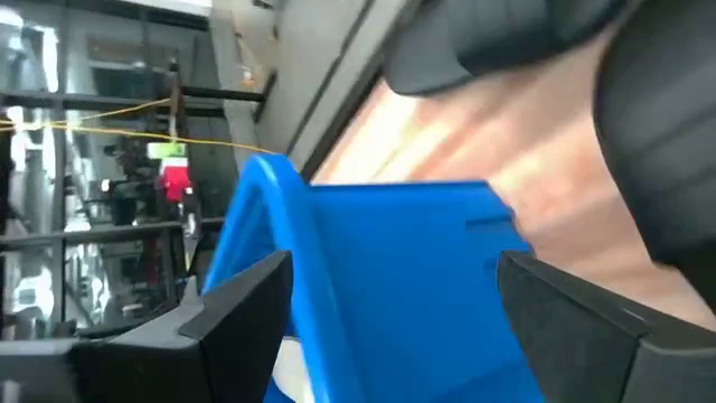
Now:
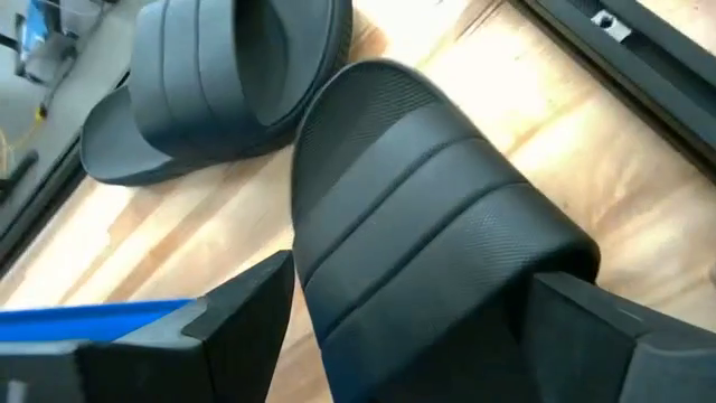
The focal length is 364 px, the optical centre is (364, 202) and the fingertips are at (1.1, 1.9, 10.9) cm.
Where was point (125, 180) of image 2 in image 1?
[420, 92]
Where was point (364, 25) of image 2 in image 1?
out of view
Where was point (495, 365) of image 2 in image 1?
out of view
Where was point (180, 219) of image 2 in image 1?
[465, 120]
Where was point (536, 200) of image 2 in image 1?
out of view
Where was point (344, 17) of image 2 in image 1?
out of view
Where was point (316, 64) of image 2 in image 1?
out of view
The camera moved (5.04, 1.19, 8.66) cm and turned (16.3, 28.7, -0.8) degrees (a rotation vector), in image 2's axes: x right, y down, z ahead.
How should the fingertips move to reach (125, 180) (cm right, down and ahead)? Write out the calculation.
Same point in image 1: (420, 92)
Lens distortion: small
Without the rotation = (420, 92) rotated by (-16.3, -28.7, 0.8) degrees = (233, 198)
Shift in x = 233 − 125 = 108 px
Pixels from centre = 233 − 364 = -131 px
Depth = (focal length × move right − pixels from centre × move ahead) ÷ shift = (364 × 5.04 − (-131) × 8.66) ÷ 108 = (1834.56 − (-1134.46)) ÷ 108 = 2969.02 ÷ 108 = 27.5 cm
Right of the camera ≈ -18.3 cm
Down from the camera ≈ -1.6 cm
From the fingertips = (right, down, depth) − fingertips = (-18.3, -1.6, 27.5) − (1.1, 1.9, 10.9) = (-19.4, -3.5, 16.6) cm
Between the fingers? no
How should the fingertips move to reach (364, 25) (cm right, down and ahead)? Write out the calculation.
Same point in image 1: out of view, so can't triangulate
Depth by eye ≈ 20.5 cm
Right of the camera = (x − centre x) × depth ÷ focal length = (364 − 364) × 20.5 ÷ 364 = 0.0 cm
Down from the camera = (y − centre y) × depth ÷ focal length = (25 − 202) × 20.5 ÷ 364 = -10.0 cm
From the fingertips = (right, down, depth) − fingertips = (0.0, -10.0, 20.5) − (1.1, 1.9, 10.9) = (-1.1, -11.9, 9.6) cm
Between the fingers? no
